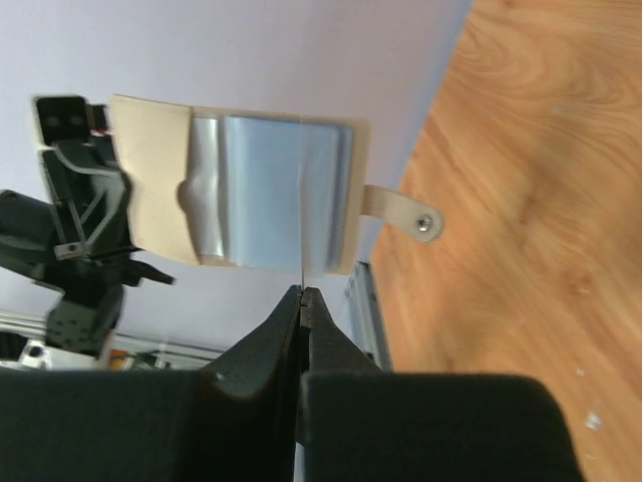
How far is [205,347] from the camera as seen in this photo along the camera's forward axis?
3.049 feet

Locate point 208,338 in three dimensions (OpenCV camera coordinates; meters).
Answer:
(-0.239, 0.208, 0.917)

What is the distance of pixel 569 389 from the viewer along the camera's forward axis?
27.3 centimetres

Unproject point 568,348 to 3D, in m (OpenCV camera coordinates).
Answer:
(0.162, 0.071, 0.280)

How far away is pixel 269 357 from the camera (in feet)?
0.272

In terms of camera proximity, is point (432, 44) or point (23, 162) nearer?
point (432, 44)

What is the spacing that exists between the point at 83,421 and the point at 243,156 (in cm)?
21.4

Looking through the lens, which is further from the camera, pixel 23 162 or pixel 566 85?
pixel 23 162

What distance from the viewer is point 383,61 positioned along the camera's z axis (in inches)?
24.53

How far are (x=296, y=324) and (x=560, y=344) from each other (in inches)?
10.01

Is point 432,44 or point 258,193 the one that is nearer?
point 258,193

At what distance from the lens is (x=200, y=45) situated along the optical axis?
0.606 meters

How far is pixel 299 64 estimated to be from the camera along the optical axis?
2.049ft

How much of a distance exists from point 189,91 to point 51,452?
0.677m

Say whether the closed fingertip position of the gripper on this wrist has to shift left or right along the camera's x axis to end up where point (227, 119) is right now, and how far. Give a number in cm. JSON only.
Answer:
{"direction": "left", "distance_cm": 4.5}

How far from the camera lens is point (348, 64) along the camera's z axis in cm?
62.5

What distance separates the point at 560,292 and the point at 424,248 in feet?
0.818

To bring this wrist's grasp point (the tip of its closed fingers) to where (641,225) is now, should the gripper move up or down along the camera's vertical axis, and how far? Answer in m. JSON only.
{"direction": "up", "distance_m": 0.028}

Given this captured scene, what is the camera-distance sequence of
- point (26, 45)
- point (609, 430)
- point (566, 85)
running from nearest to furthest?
point (609, 430), point (566, 85), point (26, 45)

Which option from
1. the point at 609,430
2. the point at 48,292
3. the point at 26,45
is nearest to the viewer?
the point at 609,430

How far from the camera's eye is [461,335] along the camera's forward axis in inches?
16.18

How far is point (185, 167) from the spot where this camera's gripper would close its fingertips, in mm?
139

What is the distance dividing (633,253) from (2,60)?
768 millimetres

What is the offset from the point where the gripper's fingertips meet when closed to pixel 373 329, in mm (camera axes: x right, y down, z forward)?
(87, 118, 518)

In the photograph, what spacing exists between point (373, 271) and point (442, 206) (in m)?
0.239

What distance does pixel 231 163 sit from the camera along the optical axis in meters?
0.239

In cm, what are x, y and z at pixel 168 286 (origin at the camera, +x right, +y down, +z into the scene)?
(-29.6, 8.8, 83.5)
